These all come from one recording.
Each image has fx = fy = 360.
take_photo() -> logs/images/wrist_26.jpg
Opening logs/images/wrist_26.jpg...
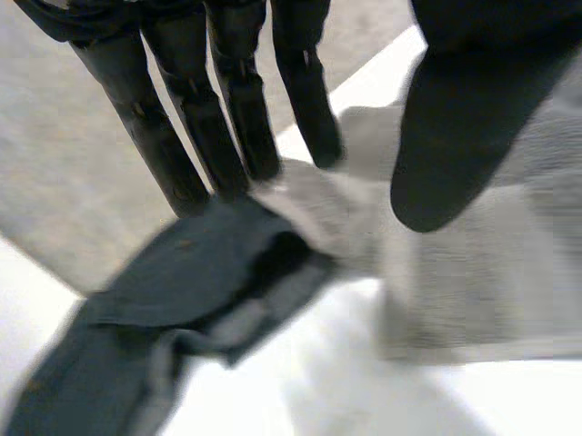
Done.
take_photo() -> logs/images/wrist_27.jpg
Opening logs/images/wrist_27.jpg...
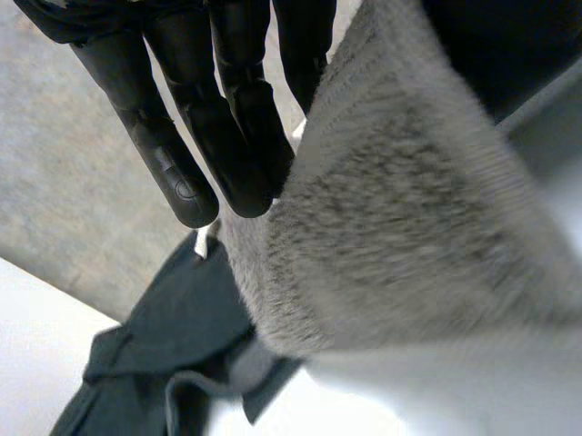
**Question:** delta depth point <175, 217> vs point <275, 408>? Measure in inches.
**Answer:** 17.2

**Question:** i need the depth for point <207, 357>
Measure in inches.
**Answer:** 9.6

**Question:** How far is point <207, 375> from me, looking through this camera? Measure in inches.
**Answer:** 9.4

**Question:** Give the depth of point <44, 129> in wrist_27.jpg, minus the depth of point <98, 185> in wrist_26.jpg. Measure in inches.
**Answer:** -3.5

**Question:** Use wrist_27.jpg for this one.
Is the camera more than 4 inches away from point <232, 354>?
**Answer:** yes

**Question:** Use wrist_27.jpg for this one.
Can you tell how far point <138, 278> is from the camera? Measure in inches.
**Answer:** 25.0

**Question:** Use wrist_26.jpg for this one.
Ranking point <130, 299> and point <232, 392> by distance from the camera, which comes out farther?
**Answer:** point <130, 299>

